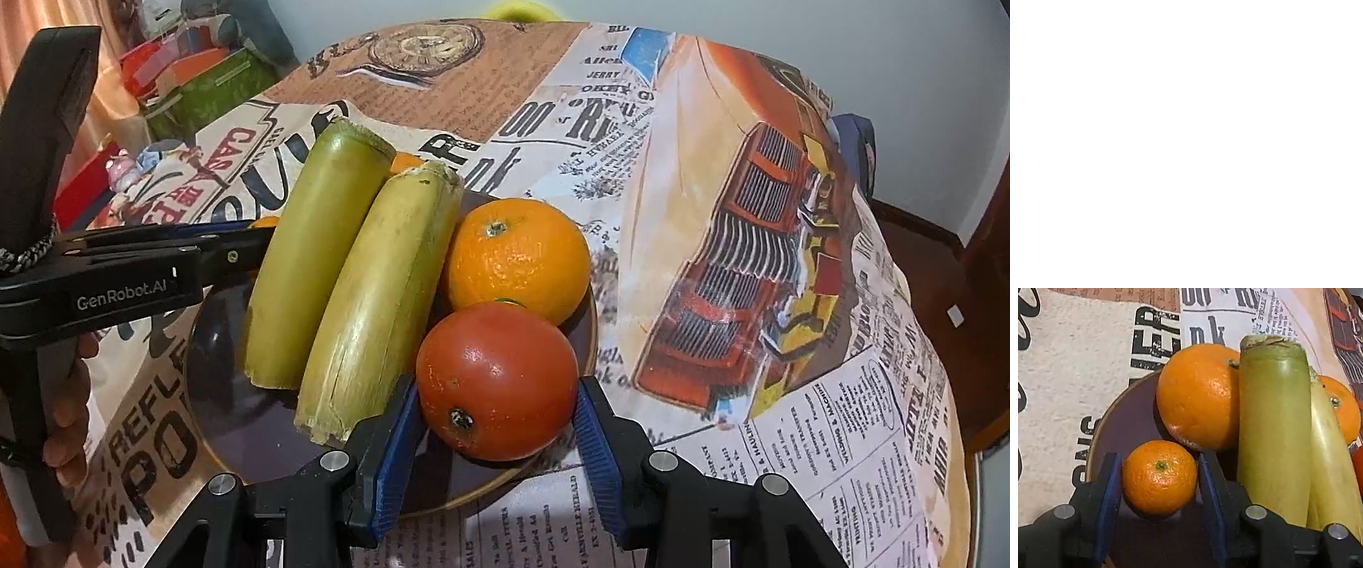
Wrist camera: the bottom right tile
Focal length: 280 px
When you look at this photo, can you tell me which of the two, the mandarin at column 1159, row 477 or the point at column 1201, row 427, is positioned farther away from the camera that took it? The point at column 1201, row 427 is deeper.
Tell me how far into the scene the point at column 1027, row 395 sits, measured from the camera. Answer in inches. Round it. 6 in, roughly.
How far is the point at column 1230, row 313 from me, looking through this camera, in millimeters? I'd estimate 252 mm.
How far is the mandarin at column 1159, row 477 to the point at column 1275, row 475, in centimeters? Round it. Looks like 5 cm.
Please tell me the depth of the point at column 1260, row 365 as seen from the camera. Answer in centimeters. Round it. Around 11 cm.
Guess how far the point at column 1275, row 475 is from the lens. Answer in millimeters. The point at column 1275, row 475 sits about 111 mm away.
